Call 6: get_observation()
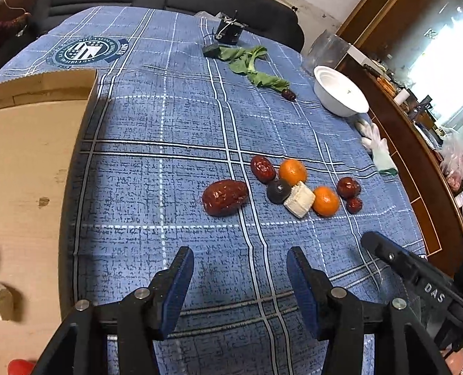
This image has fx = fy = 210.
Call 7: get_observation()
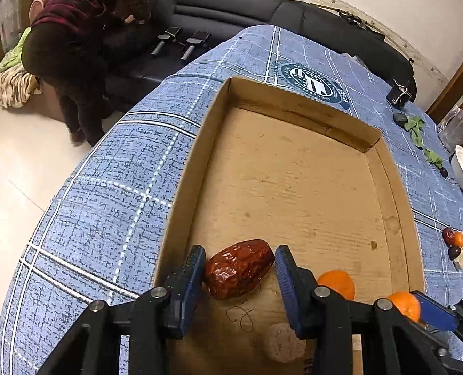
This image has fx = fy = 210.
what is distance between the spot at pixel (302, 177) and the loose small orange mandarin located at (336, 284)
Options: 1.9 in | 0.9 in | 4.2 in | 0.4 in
4.2 in
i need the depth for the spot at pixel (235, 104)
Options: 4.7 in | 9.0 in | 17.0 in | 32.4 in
9.0 in
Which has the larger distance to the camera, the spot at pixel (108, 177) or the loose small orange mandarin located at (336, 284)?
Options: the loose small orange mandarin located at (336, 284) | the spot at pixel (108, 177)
the spot at pixel (108, 177)
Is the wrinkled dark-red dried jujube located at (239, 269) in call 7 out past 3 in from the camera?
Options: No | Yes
Yes
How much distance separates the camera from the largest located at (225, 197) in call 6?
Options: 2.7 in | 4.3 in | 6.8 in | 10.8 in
6.8 in
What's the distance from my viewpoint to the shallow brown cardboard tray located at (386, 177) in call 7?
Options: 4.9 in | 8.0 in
8.0 in
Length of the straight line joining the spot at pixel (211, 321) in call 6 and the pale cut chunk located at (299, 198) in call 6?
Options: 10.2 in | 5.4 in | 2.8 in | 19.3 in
5.4 in
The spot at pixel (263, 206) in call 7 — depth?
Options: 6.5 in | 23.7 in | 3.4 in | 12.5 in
6.5 in
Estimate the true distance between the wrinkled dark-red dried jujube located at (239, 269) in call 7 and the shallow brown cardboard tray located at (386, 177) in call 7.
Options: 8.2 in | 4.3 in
8.2 in
